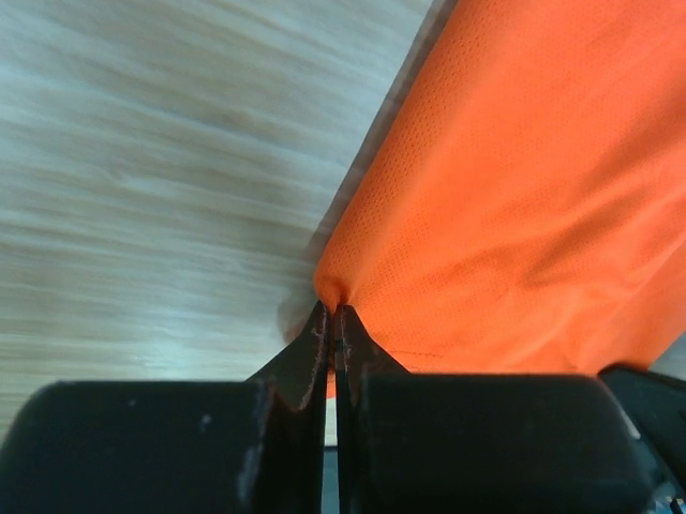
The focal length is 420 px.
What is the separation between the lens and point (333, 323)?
0.421 ft

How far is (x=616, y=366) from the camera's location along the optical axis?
228 millimetres

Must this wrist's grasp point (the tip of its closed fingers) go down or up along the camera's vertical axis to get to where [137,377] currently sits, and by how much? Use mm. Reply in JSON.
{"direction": "down", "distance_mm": 24}

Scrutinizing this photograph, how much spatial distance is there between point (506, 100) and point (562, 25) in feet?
0.08

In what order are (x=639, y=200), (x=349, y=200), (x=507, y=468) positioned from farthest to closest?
(x=639, y=200) → (x=349, y=200) → (x=507, y=468)

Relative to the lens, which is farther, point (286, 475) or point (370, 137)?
point (370, 137)

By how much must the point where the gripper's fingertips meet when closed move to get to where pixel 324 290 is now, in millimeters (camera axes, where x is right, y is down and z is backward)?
(-3, -8, 8)

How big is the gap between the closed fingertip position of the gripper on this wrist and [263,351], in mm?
33

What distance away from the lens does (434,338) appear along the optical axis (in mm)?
173

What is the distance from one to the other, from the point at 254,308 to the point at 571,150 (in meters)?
0.12

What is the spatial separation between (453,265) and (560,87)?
0.07m

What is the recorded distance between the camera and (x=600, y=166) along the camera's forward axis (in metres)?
0.15

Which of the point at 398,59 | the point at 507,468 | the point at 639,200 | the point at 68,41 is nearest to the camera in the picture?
the point at 507,468

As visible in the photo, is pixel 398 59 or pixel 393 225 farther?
pixel 393 225

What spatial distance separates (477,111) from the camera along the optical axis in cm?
12.1

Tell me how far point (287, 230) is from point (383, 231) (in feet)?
0.10

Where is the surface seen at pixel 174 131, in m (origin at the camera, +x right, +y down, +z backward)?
(-0.042, -0.032, -0.104)

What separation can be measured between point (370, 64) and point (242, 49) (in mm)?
32

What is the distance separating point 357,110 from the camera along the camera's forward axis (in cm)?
11.4

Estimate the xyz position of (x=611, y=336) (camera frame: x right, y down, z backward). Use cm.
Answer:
(13.8, 4.0, -21.5)

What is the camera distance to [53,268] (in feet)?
0.38

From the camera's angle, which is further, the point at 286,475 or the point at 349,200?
the point at 349,200

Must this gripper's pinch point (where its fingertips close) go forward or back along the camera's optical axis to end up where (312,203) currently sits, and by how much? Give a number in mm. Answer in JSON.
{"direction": "back", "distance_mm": 23}

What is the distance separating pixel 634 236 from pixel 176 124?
0.17 metres

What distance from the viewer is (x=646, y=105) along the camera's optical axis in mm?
138

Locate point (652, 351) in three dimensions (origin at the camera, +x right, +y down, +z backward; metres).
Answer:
(0.171, 0.051, -0.231)

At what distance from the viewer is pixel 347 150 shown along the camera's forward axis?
120 millimetres
